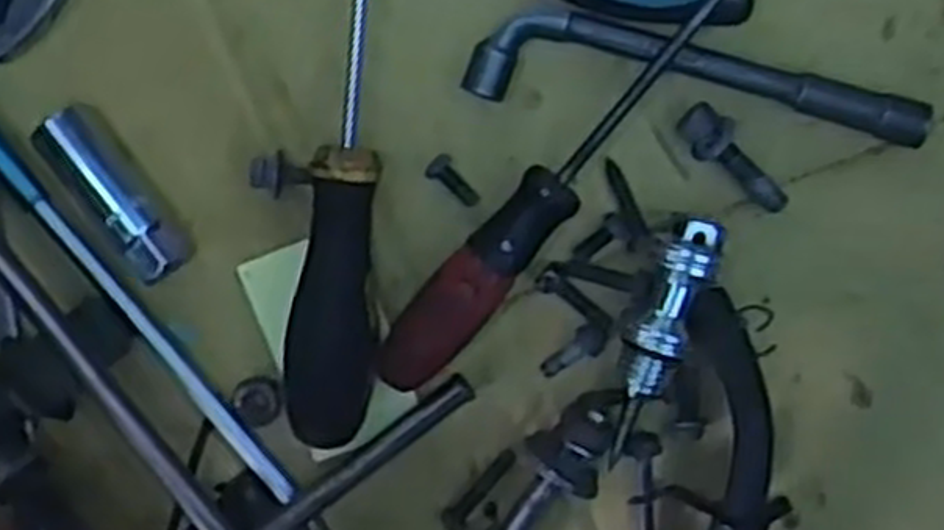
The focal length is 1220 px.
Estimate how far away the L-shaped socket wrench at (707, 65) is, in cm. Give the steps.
Opposite edges: (470, 59), (932, 109)
Actual size parallel to the image plane ~ 15.0 cm
Size in the image = sqrt((932 - 470)**2 + (109 - 59)**2) = 465 px
Distance = focal length * actual size / size in the image = 1220 * 15.0 / 465 = 39.4 cm
